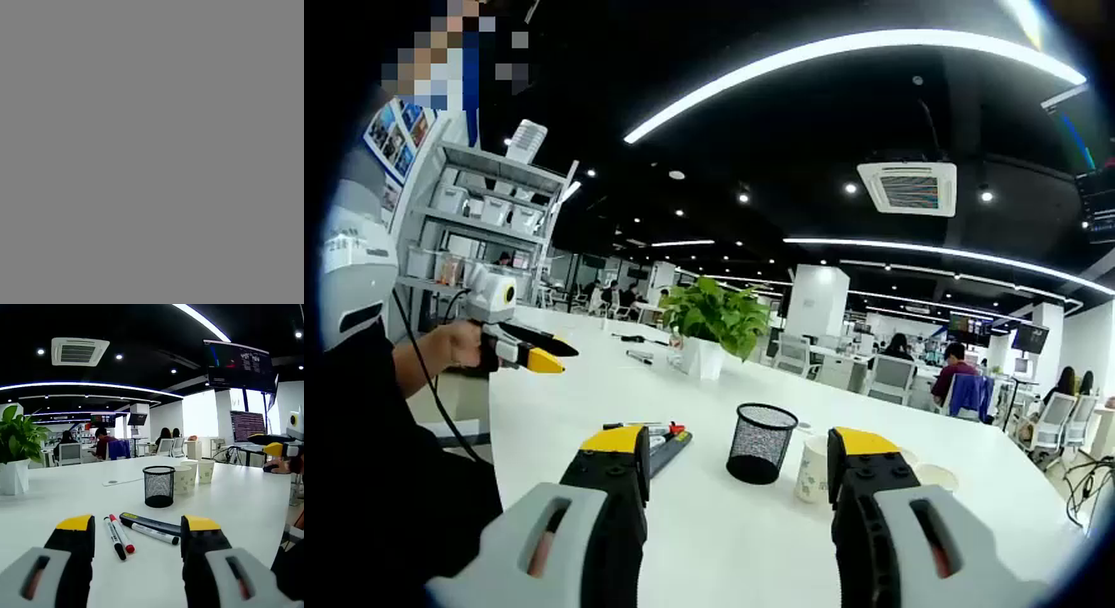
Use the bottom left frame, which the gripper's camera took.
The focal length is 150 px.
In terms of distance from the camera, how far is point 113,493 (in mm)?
482

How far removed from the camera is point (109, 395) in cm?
495.8

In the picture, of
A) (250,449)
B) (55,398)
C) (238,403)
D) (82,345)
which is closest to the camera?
(250,449)

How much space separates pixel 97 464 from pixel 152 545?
2.837 feet

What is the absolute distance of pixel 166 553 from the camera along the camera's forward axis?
0.681 feet

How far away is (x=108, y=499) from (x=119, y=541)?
0.223m

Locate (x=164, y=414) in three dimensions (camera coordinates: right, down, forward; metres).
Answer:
(0.530, -1.688, 5.956)

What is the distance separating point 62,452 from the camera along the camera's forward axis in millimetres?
2295

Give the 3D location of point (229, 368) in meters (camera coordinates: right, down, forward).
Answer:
(0.549, -0.586, 0.798)

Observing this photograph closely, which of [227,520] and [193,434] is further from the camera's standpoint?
[193,434]

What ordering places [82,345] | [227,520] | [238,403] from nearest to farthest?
[227,520] < [82,345] < [238,403]

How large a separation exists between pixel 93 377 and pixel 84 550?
14.974ft

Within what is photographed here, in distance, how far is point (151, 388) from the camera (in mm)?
4709

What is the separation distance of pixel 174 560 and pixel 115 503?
0.260m

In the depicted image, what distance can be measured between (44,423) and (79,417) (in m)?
1.446

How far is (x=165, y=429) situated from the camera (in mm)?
3424

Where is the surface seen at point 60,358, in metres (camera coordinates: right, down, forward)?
(-1.572, -1.754, 1.869)

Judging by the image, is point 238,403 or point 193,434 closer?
point 238,403

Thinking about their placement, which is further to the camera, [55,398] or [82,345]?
[55,398]

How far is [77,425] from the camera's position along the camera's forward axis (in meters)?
5.158

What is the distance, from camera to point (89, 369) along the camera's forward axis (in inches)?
123.49

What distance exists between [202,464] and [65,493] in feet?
1.687

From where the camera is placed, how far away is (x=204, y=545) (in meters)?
0.070
